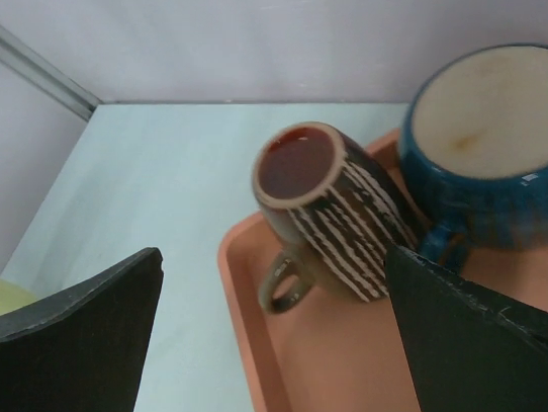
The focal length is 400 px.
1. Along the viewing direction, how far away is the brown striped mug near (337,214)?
153 mm
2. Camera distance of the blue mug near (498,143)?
147 mm
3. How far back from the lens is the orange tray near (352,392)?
196 mm
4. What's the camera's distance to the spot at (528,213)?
145 mm
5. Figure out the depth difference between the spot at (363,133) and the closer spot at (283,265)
95 mm
